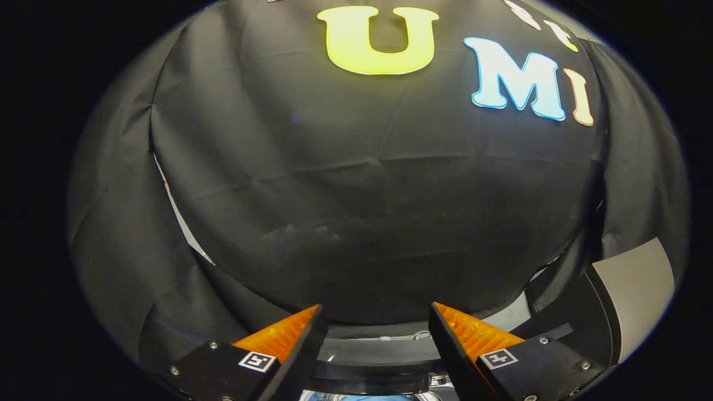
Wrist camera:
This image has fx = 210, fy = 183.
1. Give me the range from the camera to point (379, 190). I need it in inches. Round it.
23 inches
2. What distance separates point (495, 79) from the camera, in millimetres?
431 millimetres
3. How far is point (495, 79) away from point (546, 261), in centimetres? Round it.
104 centimetres
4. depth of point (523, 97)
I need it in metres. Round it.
0.43 metres
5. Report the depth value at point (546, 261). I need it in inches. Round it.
30 inches
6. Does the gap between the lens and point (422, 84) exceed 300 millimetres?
yes
